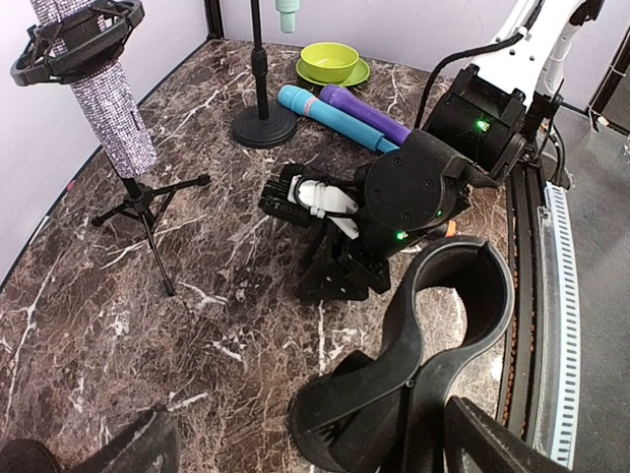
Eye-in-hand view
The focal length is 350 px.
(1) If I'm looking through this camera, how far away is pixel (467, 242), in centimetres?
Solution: 12.8 cm, roughly.
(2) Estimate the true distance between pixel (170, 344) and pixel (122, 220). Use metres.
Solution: approx 0.211 m
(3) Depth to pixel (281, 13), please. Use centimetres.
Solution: Around 39.6 cm.
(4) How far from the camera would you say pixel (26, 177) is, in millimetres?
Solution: The depth is 423 mm.
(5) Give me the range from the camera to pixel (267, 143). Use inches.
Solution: Maybe 21.1 in.
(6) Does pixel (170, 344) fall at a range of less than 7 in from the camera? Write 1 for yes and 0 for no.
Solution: 0
